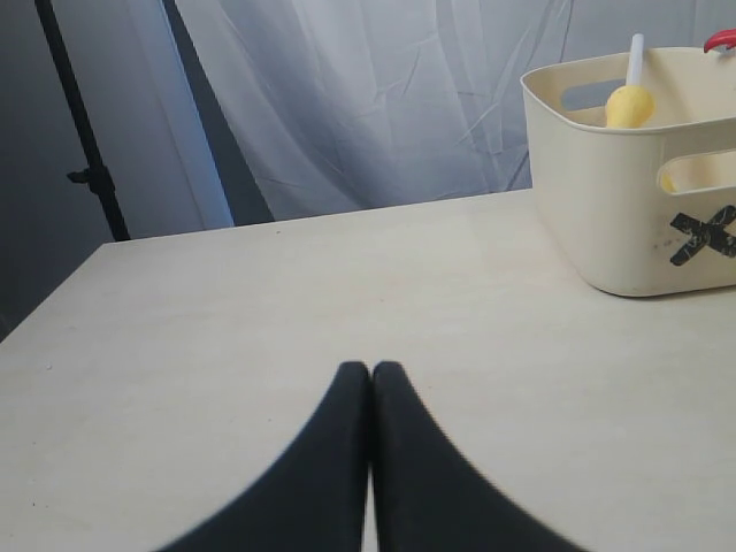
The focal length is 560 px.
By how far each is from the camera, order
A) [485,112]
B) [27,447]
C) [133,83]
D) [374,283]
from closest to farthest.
[27,447] → [374,283] → [485,112] → [133,83]

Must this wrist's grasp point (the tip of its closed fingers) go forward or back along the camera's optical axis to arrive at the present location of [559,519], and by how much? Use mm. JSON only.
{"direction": "forward", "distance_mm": 180}

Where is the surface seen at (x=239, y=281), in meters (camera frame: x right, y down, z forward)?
(-0.131, 0.032, 0.584)

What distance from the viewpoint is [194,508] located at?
13.48 inches

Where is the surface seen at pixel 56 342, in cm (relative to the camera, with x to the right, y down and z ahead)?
(-29.1, 8.6, 53.8)

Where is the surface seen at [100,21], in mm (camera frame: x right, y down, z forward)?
(-384, -331, 826)

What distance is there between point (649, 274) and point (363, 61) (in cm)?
48.3

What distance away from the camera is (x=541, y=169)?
0.535 metres

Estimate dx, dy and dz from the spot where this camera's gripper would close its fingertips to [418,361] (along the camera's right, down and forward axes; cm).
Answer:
(3.7, 5.2, 30.6)

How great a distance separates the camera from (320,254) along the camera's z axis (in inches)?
23.83

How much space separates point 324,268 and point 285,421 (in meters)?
0.207

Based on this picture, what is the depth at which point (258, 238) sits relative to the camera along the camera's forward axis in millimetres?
669

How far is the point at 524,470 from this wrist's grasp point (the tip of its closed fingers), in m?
0.246

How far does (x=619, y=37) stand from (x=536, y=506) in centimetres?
61.5

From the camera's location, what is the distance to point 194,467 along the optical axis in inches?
14.60

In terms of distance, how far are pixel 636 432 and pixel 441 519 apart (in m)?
0.324

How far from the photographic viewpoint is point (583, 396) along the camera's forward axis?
1.214ft

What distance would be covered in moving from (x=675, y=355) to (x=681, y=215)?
98 millimetres

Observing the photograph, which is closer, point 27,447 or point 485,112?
point 27,447

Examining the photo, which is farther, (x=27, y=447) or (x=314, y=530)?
(x=27, y=447)

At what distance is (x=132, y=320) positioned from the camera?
1.802ft

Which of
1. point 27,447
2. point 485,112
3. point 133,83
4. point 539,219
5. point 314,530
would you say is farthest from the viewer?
point 133,83

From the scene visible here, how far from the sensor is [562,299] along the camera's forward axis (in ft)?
1.527

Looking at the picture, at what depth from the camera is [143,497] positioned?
357 mm

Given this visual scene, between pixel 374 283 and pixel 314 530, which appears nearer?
pixel 314 530

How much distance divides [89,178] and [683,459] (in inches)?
30.52

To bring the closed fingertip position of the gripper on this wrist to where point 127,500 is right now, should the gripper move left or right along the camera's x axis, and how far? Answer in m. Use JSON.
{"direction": "left", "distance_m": 0.151}
